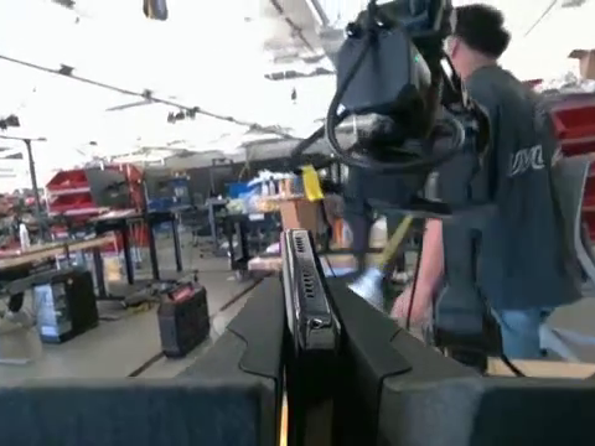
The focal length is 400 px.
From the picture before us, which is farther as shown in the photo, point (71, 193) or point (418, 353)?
point (71, 193)

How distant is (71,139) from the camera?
4704mm

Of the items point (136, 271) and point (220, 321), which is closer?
point (220, 321)

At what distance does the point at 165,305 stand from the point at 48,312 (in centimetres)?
127.9

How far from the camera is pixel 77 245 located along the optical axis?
136.43 inches

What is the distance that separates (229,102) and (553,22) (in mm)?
3492

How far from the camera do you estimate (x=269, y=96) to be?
5.206m

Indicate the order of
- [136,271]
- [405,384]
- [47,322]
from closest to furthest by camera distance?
[405,384] < [47,322] < [136,271]

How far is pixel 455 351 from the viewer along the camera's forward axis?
24.10 inches

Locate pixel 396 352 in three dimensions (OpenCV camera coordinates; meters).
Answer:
(0.016, 0.021, 0.067)

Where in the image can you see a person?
[500,186]

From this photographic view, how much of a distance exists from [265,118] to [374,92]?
16.845 feet

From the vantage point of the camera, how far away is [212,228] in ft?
16.926

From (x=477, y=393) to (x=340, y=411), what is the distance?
3.6 centimetres

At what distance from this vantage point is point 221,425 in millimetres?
35

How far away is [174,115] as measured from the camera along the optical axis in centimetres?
503.2

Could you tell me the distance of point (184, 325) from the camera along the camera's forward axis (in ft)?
9.321

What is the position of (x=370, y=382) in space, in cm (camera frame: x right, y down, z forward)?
(1.2, 2.7, 6.7)
